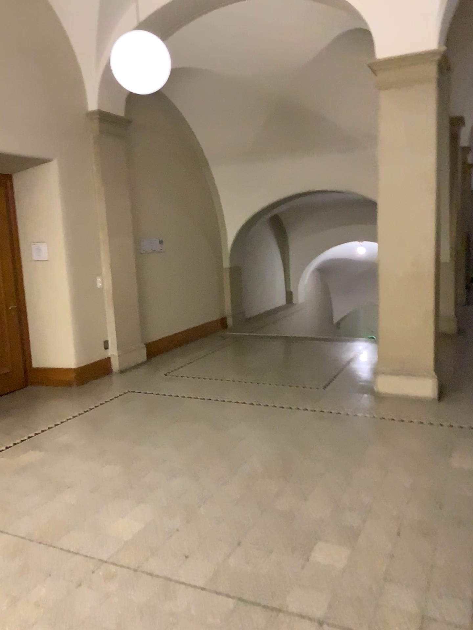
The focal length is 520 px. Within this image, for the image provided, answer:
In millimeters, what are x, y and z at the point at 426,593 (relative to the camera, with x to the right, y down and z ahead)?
(892, 1335, 2443)

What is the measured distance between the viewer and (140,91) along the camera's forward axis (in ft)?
14.4

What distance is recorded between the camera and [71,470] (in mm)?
3898

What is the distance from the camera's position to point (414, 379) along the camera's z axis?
4.95 meters

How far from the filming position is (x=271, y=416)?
4.87 meters

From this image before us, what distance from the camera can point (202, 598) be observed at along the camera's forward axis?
2.47 metres

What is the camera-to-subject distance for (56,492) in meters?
3.57

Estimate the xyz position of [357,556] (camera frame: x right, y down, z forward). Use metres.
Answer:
(0.64, 1.30, 2.73)

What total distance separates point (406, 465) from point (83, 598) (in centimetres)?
232

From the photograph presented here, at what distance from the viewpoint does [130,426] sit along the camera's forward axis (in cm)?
476

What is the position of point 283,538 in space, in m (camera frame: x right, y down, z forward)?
(0.27, 1.29, 2.92)

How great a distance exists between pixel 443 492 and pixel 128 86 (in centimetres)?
389

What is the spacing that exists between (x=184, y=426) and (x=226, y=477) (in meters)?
1.11

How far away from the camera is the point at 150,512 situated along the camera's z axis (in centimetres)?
327

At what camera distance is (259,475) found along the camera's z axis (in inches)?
146

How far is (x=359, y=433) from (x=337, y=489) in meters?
0.99
